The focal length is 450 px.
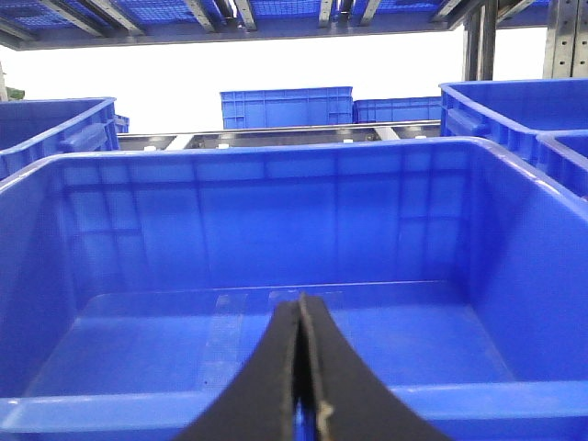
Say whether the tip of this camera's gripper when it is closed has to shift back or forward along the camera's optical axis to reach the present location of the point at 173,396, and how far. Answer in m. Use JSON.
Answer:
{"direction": "forward", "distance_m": 0.046}

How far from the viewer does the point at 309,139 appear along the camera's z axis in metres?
1.116

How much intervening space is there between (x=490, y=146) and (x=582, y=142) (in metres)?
0.101

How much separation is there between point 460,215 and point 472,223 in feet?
0.064

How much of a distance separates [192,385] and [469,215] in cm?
30.1

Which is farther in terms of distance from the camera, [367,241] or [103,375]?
[367,241]

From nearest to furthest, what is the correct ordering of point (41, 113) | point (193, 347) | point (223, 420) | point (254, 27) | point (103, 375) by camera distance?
point (223, 420) → point (103, 375) → point (193, 347) → point (41, 113) → point (254, 27)

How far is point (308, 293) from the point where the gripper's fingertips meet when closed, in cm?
37.4

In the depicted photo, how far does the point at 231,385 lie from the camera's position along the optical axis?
3.02 inches

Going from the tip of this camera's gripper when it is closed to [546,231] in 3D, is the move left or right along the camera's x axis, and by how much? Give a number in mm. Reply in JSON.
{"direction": "right", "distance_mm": 174}

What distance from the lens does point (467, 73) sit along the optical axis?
1.868 metres

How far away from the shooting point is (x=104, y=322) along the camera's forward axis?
0.459 meters

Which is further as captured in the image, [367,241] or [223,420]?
[367,241]

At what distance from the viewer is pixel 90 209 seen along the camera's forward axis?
1.508 ft

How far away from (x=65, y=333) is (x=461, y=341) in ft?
1.224

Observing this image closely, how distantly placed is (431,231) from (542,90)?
437mm

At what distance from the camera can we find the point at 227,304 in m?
0.477

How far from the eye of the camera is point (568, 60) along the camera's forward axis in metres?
1.222

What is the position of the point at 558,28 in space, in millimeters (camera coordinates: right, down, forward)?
(707, -480, 1208)

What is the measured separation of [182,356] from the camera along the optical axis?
413 millimetres

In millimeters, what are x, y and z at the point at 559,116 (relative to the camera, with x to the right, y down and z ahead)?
(445, -155, 756)

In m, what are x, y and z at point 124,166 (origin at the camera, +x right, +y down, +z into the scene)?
(-0.162, -0.042, 0.442)

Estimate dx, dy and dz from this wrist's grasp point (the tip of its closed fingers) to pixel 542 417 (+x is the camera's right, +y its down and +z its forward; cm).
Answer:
(7.8, 3.5, 3.0)

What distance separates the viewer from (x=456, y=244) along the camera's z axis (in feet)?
1.554

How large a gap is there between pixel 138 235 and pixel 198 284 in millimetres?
83

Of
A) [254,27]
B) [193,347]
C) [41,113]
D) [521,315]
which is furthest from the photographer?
[254,27]
